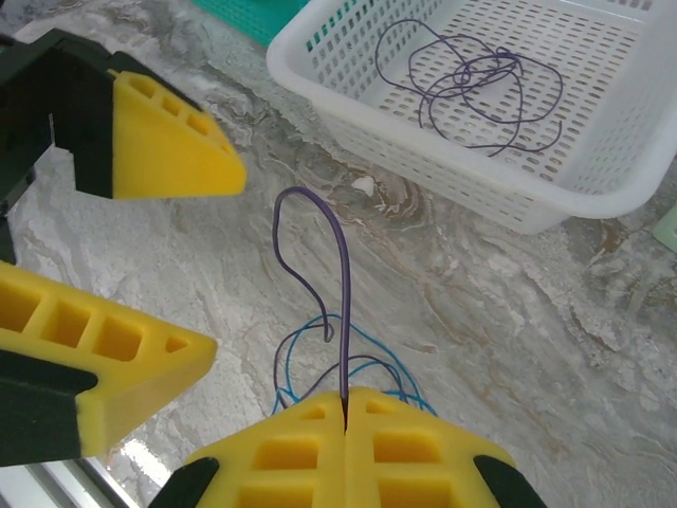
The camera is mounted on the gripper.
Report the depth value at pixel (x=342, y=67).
13.9 inches
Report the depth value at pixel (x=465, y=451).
2.5 inches
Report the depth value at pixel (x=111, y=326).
4.0 inches
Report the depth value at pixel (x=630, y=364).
10.8 inches
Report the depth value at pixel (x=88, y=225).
14.9 inches
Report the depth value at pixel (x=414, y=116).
15.1 inches
